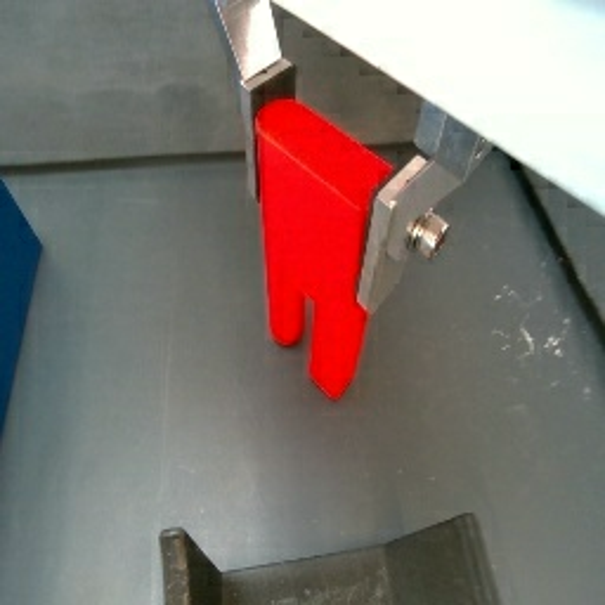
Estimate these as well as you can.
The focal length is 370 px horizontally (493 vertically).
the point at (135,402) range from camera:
19.5 cm.
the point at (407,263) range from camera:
24.1 cm.
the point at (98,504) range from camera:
17.2 cm.
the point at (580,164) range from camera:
6.1 cm.
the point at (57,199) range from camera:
26.0 cm.
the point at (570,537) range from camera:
17.0 cm.
